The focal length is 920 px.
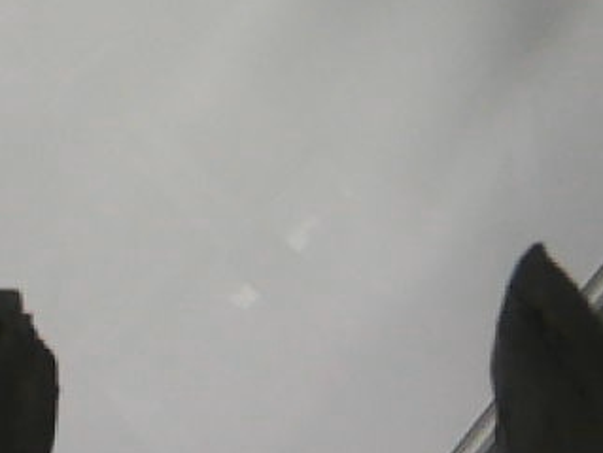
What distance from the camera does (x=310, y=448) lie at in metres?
0.419

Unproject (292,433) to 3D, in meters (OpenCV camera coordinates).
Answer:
(-0.004, 0.089, 0.411)

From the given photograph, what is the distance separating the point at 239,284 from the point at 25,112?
0.371 ft

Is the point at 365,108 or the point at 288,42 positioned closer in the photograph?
the point at 288,42

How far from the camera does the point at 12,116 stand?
30.8cm

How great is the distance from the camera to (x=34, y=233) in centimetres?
32.4

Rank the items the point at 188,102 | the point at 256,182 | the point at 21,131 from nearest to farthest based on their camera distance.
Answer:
the point at 21,131 → the point at 188,102 → the point at 256,182

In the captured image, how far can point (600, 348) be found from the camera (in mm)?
97

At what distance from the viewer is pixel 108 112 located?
1.068ft

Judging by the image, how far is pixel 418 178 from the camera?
41.0 cm

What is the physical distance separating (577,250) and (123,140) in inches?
10.02

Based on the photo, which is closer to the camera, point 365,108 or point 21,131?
point 21,131

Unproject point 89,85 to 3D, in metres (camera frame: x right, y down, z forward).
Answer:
(-0.074, -0.049, 0.319)

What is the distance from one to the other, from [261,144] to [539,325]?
26.5 centimetres

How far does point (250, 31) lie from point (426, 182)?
0.114 m

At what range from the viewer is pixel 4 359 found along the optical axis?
0.333 ft

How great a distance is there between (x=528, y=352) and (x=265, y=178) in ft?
0.871

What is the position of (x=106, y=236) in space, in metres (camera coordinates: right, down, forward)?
(-0.071, 0.004, 0.339)

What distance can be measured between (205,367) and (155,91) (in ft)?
0.378

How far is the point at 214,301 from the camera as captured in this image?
1.220 feet

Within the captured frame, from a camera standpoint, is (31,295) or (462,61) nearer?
(31,295)

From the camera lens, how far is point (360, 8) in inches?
14.54

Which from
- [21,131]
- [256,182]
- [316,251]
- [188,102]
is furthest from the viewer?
[316,251]
